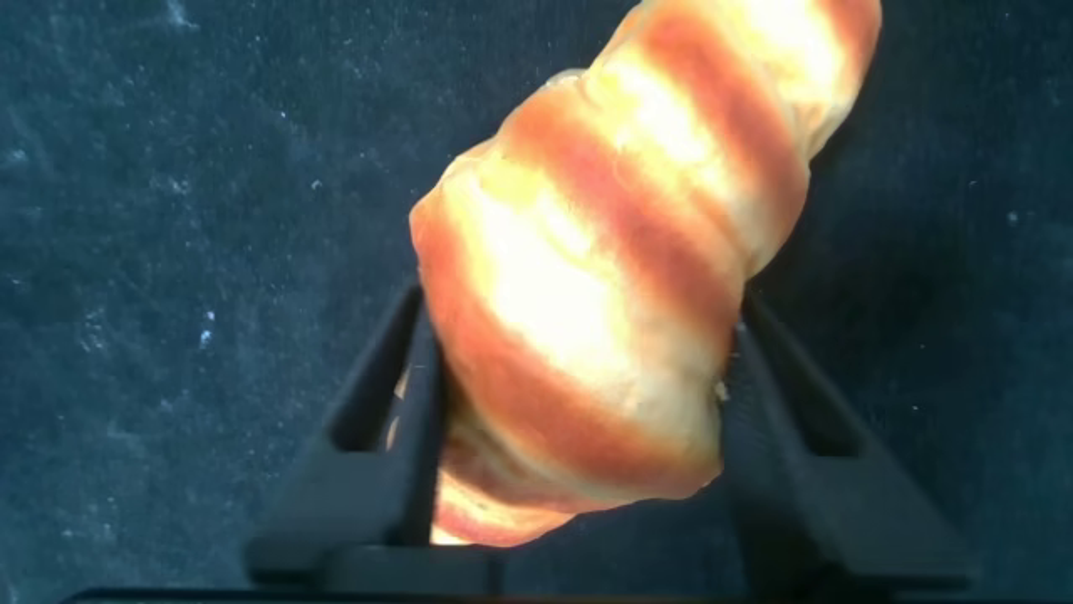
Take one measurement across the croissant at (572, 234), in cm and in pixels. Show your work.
True size ≈ 6.4 cm
Endpoints: (437, 185), (741, 297)
Size in the image = √((741 − 437)² + (297 − 185)²) = 324 px
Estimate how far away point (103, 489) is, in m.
0.16
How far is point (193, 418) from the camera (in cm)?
15.5
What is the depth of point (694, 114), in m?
0.10
